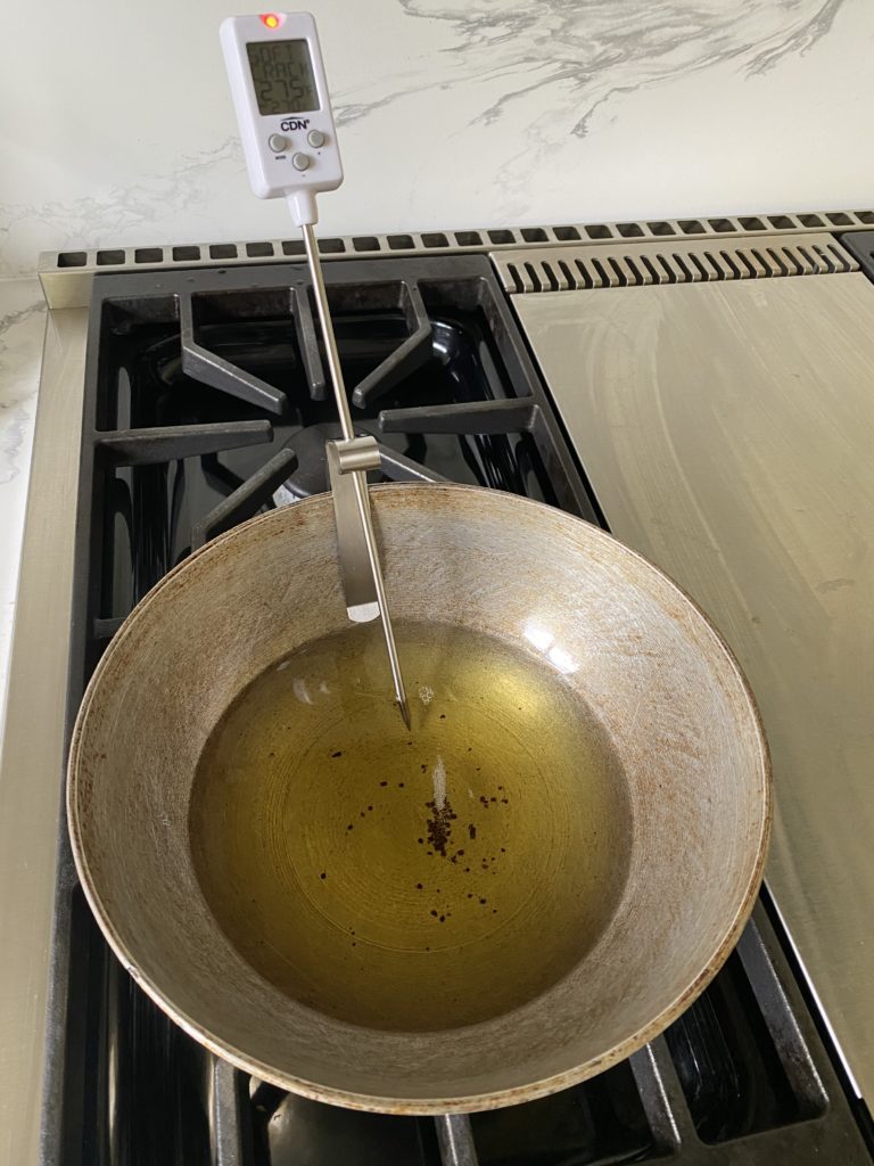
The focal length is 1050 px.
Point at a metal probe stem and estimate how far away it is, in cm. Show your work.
Pixel: (356, 475)
Edge pixels: (304, 223), (409, 727)
Span in the image = √((409 − 304)² + (727 − 223)²) = 515 px
Physical span ≈ 20.5 cm
Depth = focal length × physical span / span in the image = 1050 × 20.5 / 515 = 41.8 cm
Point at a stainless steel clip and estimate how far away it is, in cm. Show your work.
Pixel: (353, 522)
Edge pixels: (351, 440), (360, 622)
Span in the image = √((360 − 351)² + (622 − 440)²) = 182 px
Physical span ≈ 7.6 cm
Depth = focal length × physical span / span in the image = 1050 × 7.6 / 182 = 43.8 cm
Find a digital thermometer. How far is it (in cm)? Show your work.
Pixel: (302, 175)
Edge pixels: (268, 17), (406, 723)
Span in the image = √((406 − 268)² + (723 − 17)²) = 719 px
Physical span ≈ 26.7 cm
Depth = focal length × physical span / span in the image = 1050 × 26.7 / 719 = 39.0 cm
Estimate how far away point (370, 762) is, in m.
0.442
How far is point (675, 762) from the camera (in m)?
0.412
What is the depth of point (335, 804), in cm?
42.9
